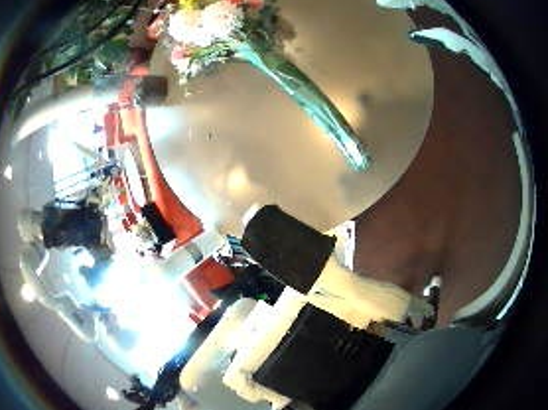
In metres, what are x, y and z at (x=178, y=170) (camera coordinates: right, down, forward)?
(-0.336, -0.122, 0.458)

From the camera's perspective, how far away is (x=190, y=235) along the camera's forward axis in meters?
1.229

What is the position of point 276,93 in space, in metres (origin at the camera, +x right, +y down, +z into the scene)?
(0.009, -0.201, 0.231)

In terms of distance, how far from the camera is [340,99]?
19.1cm

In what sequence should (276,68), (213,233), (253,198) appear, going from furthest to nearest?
(213,233) → (253,198) → (276,68)

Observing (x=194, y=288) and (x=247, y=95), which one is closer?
(x=247, y=95)

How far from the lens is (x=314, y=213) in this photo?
0.292m

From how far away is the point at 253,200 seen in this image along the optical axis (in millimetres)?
352

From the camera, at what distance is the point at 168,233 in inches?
37.94

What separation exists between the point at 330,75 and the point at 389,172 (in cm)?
17.7

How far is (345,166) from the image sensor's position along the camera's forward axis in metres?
0.231

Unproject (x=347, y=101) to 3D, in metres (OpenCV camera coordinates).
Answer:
(0.116, -0.157, 0.187)

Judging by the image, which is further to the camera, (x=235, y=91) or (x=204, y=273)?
(x=204, y=273)

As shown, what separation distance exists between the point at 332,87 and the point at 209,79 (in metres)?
0.284

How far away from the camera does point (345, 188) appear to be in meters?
0.245

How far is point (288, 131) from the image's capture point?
25.2 centimetres

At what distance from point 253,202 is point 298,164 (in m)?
0.144

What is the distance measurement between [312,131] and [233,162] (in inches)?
7.56

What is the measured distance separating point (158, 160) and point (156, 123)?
0.158m

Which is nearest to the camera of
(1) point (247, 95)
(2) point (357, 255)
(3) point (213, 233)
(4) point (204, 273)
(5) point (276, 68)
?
(5) point (276, 68)

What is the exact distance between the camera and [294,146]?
25.9cm

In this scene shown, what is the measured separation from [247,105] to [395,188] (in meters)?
0.979

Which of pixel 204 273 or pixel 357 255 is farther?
pixel 204 273
